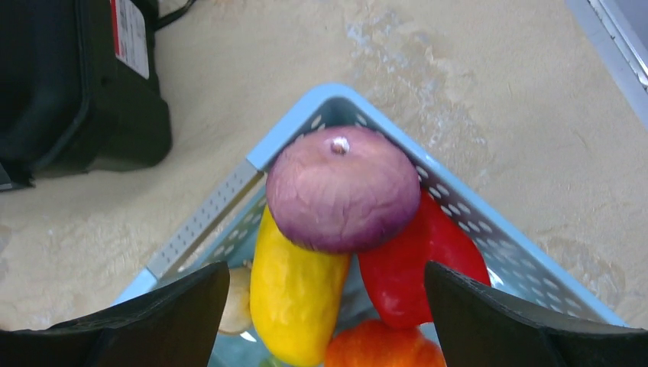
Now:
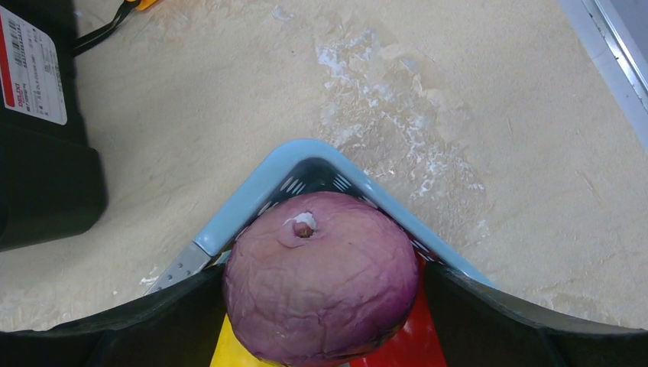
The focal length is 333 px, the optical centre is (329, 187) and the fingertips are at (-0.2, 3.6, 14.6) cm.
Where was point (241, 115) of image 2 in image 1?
[281, 77]
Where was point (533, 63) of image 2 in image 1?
[532, 37]
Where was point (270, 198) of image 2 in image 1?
[303, 130]
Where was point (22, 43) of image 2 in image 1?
[125, 13]
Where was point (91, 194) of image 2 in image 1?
[162, 134]
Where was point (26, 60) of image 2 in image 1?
[127, 25]
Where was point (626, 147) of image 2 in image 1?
[616, 110]
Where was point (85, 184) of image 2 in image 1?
[159, 125]
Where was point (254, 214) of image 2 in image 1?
[292, 139]
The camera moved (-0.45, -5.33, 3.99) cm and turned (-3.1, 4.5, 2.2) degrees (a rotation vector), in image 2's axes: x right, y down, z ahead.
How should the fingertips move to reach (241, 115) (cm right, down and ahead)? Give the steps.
In image 1: (281, 77)
Lens distortion: small
Without the rotation = (281, 77) rotated by (3.1, -4.5, -2.2) degrees = (248, 57)
Parallax in y = 57 - 115 = -58 px
Pixels from centre = 57 - 187 = -130 px
Depth = (focal length * move down - pixels from centre * move ahead) / parallax = (333 * (-5.33) - (-130) * 3.99) / (-58) = (-1774.89 - (-518.7)) / (-58) = -1256.19 / (-58) = 21.7 cm
Right of the camera = (x - centre x) * depth / focal length = (241 - 329) * 21.7 / 333 = -5.7 cm
Down from the camera = (y - centre y) * depth / focal length = (115 - 187) * 21.7 / 333 = -4.7 cm
Offset = (right, down, depth) - fingertips = (-5.7, -4.7, 21.7) - (-0.2, 3.6, 14.6) = (-5.5, -8.3, 7.1) cm
Between the fingers? no
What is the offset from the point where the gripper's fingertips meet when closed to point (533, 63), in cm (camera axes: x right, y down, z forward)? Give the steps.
In image 1: (532, 37)
Lens distortion: small
Without the rotation = (532, 37) rotated by (3.1, -4.5, -2.2) degrees = (496, 15)
Parallax in y = 15 - 63 = -48 px
Pixels from centre = 15 - 187 = -172 px
Depth = (focal length * move down - pixels from centre * move ahead) / parallax = (333 * (-5.33) - (-172) * 3.99) / (-48) = (-1774.89 - (-686.28)) / (-48) = -1088.61 / (-48) = 22.7 cm
Right of the camera ≈ 14.1 cm
Down from the camera ≈ -8.6 cm
Offset = (right, down, depth) - fingertips = (14.1, -8.6, 22.7) - (-0.2, 3.6, 14.6) = (14.3, -12.2, 8.1) cm
Between the fingers? no
